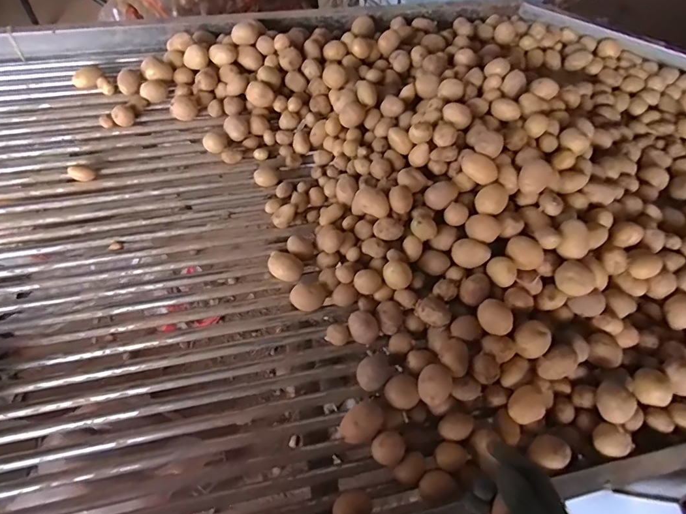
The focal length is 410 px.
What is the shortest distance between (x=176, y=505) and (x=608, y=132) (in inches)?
37.15

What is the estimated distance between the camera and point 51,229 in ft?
2.165

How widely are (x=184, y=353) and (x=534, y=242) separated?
1.737 ft

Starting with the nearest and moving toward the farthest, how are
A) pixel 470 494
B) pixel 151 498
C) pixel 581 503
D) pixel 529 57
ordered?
pixel 470 494 < pixel 151 498 < pixel 581 503 < pixel 529 57

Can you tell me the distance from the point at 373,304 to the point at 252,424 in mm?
238

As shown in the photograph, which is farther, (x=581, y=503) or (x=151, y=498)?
(x=581, y=503)

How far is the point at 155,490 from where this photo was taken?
1.697 ft

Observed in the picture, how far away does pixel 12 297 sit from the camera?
0.597 metres

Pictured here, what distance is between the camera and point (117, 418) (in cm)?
54.0

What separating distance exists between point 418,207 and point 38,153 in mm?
697

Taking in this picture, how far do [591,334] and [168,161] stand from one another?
74.9 centimetres

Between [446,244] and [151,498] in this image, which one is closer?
[151,498]

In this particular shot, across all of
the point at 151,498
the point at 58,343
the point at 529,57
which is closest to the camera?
the point at 151,498

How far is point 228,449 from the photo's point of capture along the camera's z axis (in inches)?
21.54

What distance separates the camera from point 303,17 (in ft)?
2.874

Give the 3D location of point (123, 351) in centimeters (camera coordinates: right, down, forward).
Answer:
(-31.5, 13.4, 57.8)

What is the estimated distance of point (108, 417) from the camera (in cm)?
53.9

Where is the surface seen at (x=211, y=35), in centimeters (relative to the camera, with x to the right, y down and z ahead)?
(-28.9, -48.5, 86.2)

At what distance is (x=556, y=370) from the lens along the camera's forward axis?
0.557 m

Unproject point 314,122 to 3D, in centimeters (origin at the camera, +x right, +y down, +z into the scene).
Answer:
(-5.4, -25.7, 76.9)

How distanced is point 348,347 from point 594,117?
69.0 centimetres

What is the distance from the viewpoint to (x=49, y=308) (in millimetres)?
600

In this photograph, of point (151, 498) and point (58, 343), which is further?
point (58, 343)
